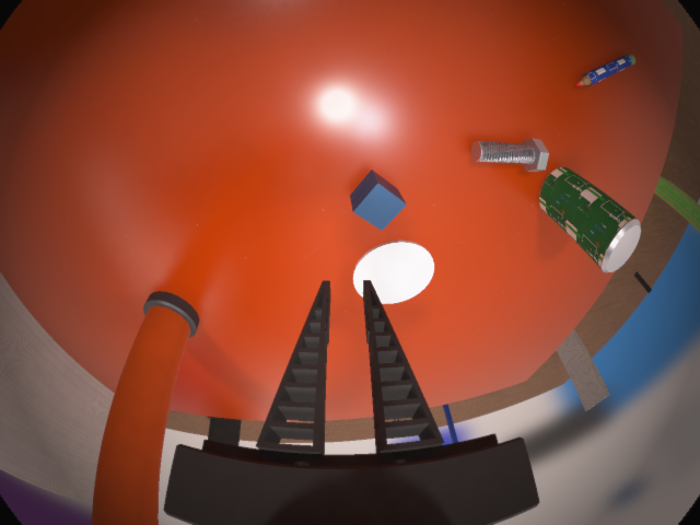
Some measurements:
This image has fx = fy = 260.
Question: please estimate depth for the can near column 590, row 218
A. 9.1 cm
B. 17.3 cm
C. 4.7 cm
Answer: B. 17.3 cm

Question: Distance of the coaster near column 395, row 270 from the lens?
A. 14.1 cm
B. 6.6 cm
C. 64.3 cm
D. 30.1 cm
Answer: D. 30.1 cm

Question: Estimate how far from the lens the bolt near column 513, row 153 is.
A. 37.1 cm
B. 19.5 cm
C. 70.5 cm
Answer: B. 19.5 cm

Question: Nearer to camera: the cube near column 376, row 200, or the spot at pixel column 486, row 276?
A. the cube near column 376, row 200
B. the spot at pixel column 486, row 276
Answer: A. the cube near column 376, row 200

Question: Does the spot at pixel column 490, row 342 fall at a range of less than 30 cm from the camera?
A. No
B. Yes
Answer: A. No

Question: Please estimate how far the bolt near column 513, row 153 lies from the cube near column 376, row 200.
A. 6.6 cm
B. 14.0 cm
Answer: B. 14.0 cm

